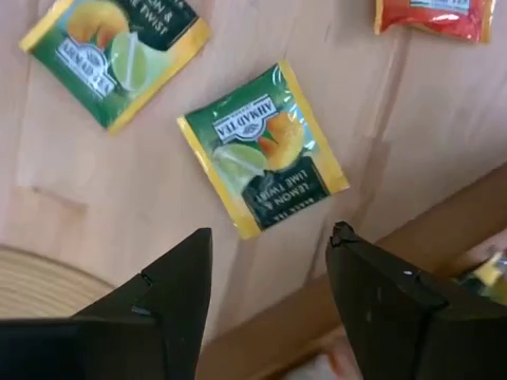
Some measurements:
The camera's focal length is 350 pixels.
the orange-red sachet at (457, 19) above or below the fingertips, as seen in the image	above
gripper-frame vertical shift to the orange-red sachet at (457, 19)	7cm up
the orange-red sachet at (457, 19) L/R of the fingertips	right
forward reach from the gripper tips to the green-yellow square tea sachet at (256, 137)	8cm
